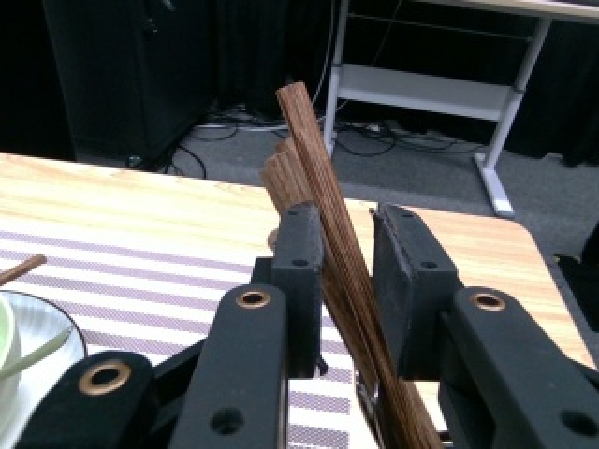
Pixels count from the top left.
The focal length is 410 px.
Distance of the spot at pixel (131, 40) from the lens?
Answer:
130.1 centimetres
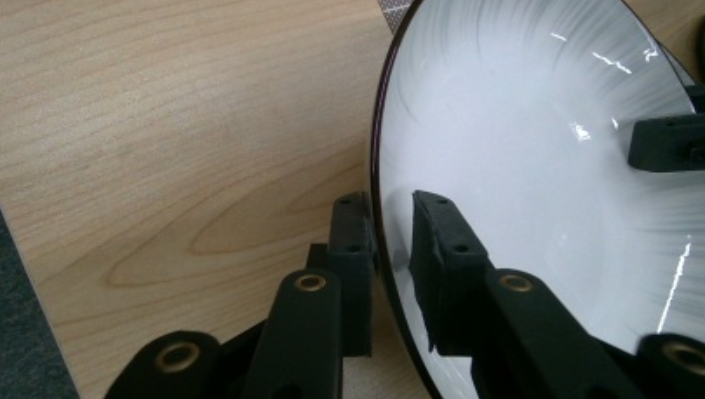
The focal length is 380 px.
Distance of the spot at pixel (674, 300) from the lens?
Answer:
17.0 centimetres
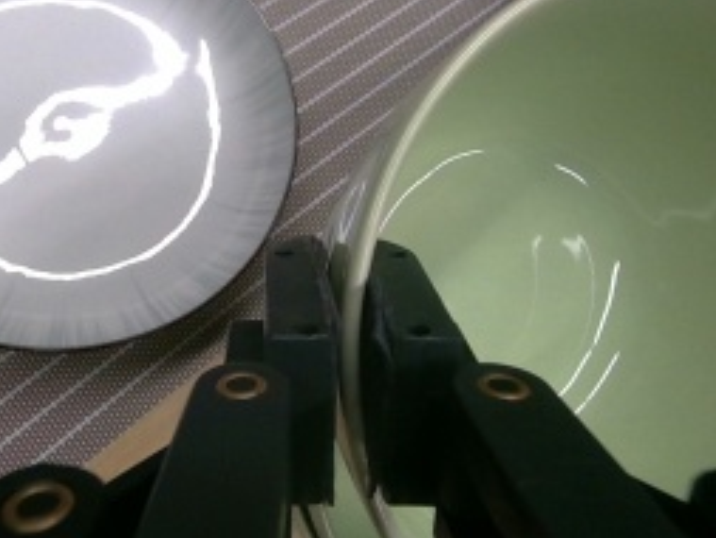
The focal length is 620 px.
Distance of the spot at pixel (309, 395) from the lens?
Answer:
8.0 centimetres
